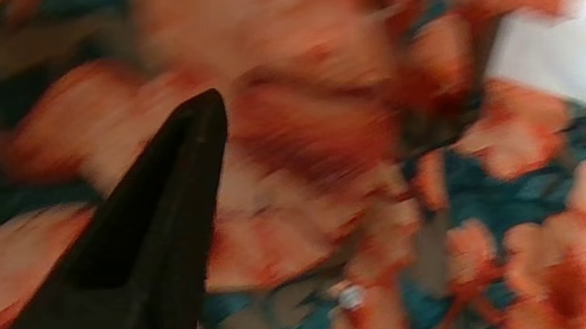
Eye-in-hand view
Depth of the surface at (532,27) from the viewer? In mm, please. 420
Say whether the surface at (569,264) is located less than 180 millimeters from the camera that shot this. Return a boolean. False
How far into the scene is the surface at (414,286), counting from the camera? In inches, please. 15.0
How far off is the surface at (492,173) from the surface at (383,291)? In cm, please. 10.9
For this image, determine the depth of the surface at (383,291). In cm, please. 37.9
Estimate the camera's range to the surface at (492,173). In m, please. 0.397
